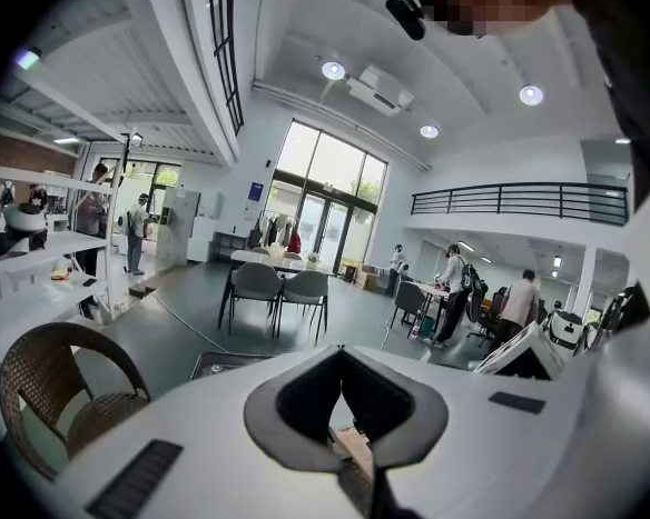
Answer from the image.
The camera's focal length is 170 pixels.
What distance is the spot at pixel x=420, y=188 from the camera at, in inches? Somewhere near 200.2 in.
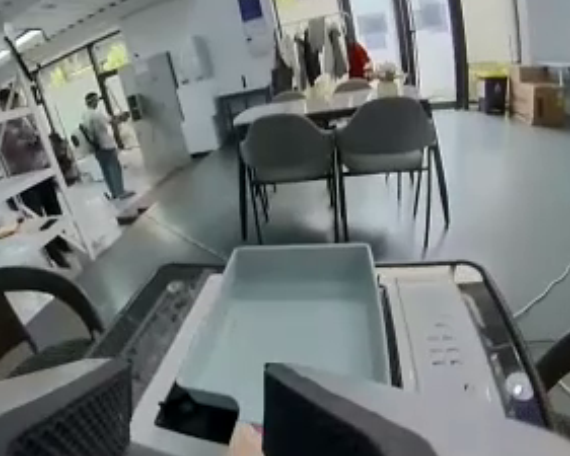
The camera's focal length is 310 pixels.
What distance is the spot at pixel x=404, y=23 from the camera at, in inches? Somewhere near 146.8 in.
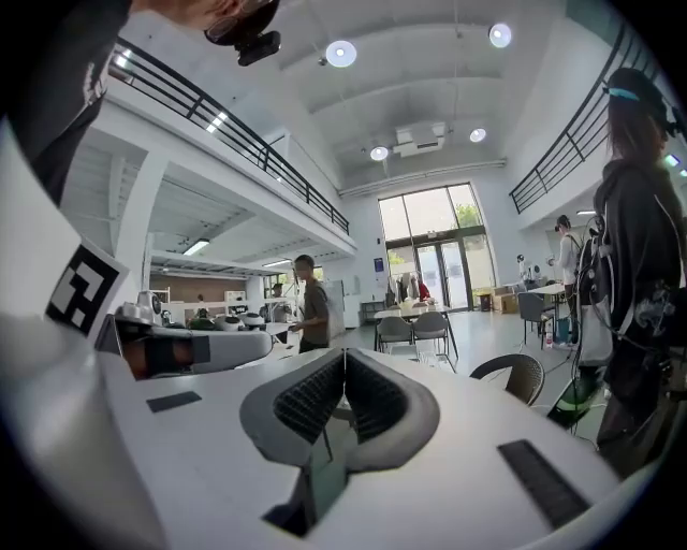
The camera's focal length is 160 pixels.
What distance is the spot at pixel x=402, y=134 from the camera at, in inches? Somewhere near 140.9 in.
